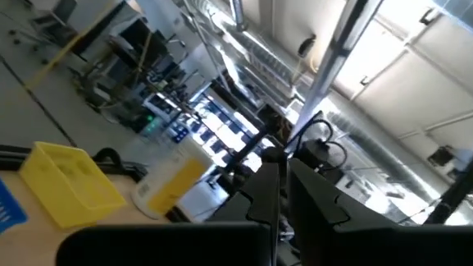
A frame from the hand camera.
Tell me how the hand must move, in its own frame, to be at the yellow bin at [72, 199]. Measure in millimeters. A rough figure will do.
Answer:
left: 296 millimetres, down: 197 millimetres, forward: 244 millimetres
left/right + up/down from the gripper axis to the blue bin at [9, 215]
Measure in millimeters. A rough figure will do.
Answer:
left: 292 millimetres, down: 148 millimetres
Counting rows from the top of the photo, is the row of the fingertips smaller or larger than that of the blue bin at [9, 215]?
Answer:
smaller
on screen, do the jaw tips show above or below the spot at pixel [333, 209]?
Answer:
above
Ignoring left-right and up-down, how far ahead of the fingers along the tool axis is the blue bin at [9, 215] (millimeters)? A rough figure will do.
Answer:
approx. 147 millimetres
